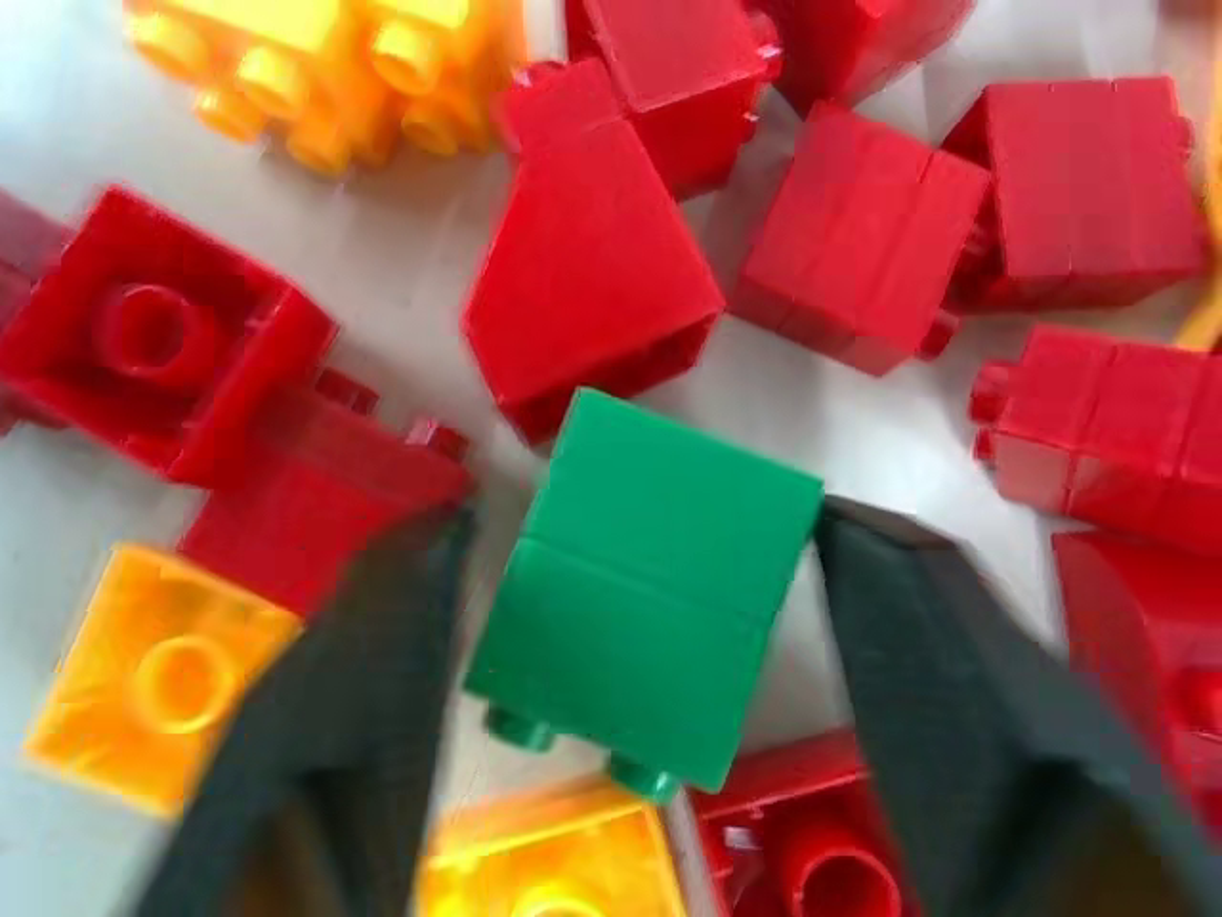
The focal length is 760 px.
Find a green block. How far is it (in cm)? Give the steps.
Location: (640, 585)
Opposite edges: (589, 740), (707, 436)
Apparent span = √((707 - 589)² + (740 - 436)²) = 326 px
True span ≈ 3.9 cm
Distance = focal length × true span / apparent span = 760 × 3.9 / 326 = 9.1 cm
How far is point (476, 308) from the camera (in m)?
0.098
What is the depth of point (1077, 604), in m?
0.113
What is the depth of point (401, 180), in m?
0.128
